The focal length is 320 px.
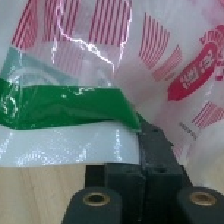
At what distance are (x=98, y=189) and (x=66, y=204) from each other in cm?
14.1

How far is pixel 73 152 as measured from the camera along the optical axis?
0.094 meters

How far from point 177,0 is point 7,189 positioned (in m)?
0.163

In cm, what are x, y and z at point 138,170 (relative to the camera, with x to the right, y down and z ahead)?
(0.7, 1.6, 8.5)

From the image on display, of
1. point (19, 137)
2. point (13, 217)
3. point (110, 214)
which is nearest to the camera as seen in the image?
point (110, 214)

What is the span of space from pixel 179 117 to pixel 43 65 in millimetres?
64

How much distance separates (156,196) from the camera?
8.2cm

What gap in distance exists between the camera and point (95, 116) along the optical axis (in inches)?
3.97

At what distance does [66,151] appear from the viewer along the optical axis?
9.4 centimetres

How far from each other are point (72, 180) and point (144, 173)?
14.5 centimetres

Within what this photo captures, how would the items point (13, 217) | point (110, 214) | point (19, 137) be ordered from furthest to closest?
point (13, 217) > point (19, 137) > point (110, 214)

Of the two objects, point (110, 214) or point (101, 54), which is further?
point (101, 54)

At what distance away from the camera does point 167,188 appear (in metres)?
0.082

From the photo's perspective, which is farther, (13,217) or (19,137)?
(13,217)

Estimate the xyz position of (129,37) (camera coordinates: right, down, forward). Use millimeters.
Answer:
(6, -25, 110)

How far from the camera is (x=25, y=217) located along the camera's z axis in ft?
0.658

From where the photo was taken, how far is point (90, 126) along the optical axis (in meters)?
0.100

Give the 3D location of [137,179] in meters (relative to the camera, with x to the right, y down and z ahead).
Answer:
(0.006, 0.018, 0.083)

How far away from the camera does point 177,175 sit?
0.081 meters

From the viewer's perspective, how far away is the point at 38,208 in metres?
0.205
